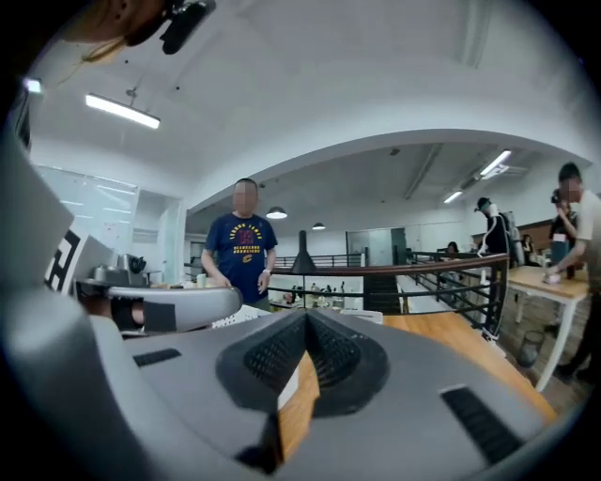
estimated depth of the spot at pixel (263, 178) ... 1.73 metres.
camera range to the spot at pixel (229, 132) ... 2.01 metres.
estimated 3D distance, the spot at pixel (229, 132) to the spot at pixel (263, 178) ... 1.42 metres.
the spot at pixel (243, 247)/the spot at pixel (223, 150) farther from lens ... The spot at pixel (223, 150).
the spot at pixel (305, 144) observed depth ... 1.35 metres.
